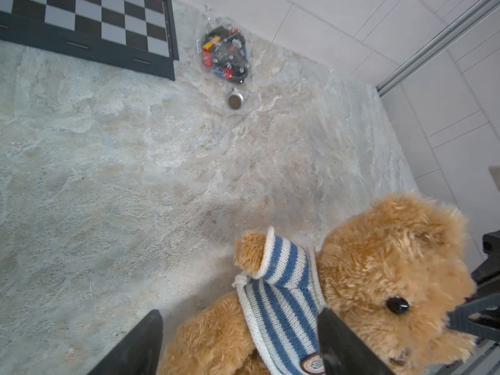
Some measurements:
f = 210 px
- the sleeve lateral side vs the fingertips: right
- jaw tip to the small knitted blue-and-white striped shirt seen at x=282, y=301 distance: 3.6 inches
